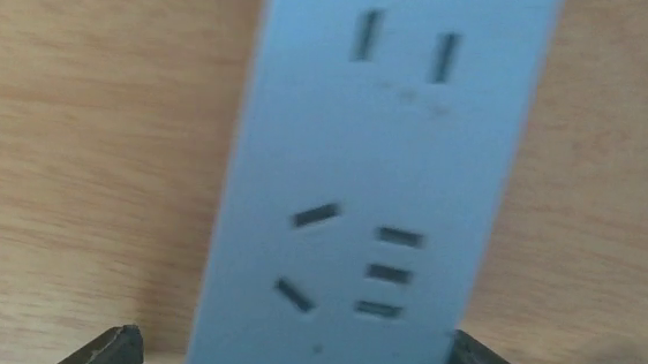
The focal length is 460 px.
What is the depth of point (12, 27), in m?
0.091
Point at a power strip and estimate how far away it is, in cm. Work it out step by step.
Position in the image: (381, 150)
Edge pixels: (229, 160), (491, 225)
Size in the image = sqrt((491 - 229)^2 + (225 - 160)^2) = 270 px
Actual size ≈ 4.3 cm
Depth = focal length * actual size / size in the image = 460 * 4.3 / 270 = 7.3 cm
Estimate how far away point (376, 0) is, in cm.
6.6
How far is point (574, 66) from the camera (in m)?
0.105
